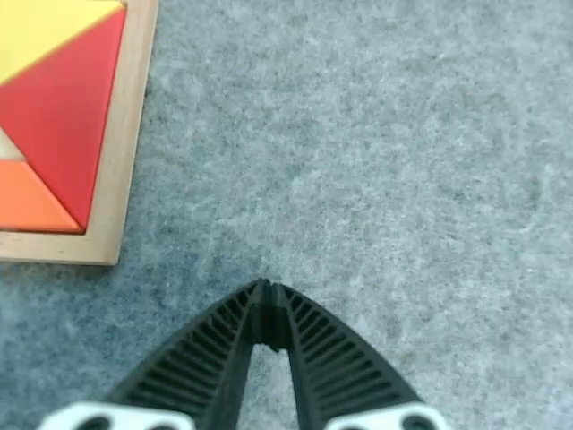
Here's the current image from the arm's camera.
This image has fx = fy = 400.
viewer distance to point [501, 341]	14.7 centimeters
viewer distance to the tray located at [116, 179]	15.0 centimeters
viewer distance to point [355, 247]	15.4 centimeters
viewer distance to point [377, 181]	16.1 centimeters
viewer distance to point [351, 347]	9.8 centimeters
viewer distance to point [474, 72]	17.8 centimeters
